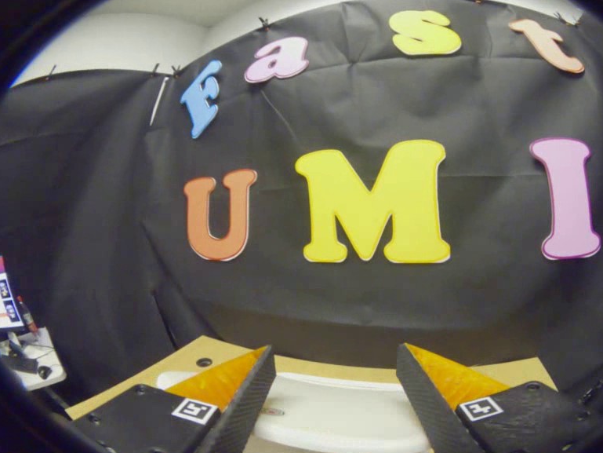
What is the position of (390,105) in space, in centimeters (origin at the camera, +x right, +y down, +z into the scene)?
(19.5, -32.5, 49.4)

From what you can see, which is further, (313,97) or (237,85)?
(237,85)

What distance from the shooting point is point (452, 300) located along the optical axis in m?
0.441

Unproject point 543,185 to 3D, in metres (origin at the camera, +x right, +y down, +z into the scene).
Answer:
(0.479, -0.109, 0.320)

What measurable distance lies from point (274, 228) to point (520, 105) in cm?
71.1

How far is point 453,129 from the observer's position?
42.7 cm

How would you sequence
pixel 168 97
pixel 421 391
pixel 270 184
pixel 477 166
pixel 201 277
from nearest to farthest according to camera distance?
pixel 421 391 < pixel 477 166 < pixel 270 184 < pixel 201 277 < pixel 168 97

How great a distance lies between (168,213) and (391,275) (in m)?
0.796

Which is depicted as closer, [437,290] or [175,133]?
[437,290]

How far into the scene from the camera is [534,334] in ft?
1.128

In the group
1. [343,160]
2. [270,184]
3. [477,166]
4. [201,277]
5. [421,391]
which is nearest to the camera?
[421,391]

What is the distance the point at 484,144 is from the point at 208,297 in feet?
3.038

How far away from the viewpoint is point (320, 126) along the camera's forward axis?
1.896ft

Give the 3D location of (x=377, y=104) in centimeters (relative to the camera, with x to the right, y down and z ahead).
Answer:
(16.8, -33.4, 50.9)

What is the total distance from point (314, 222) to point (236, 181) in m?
0.287

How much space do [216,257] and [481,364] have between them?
0.847m

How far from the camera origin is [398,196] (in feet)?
1.628

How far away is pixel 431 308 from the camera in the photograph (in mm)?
465

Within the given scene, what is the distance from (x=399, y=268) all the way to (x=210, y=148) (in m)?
0.702

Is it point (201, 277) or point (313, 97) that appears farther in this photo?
point (201, 277)

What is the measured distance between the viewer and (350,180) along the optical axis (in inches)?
21.50

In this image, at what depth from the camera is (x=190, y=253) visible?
2.630ft

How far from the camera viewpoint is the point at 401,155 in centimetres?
48.6
